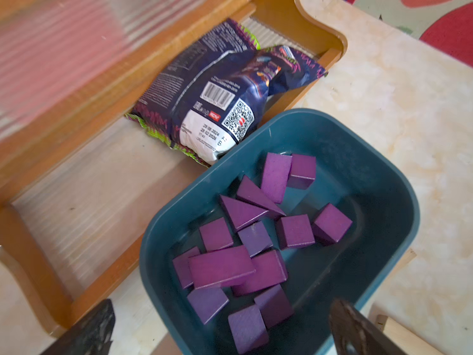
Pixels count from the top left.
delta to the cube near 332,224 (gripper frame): right 0.119 m, down 0.047 m, forward 0.120 m
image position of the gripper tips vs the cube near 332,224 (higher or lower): lower
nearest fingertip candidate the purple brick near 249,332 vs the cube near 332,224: purple brick
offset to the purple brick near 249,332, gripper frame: right 0.028 m, down 0.114 m, forward 0.056 m
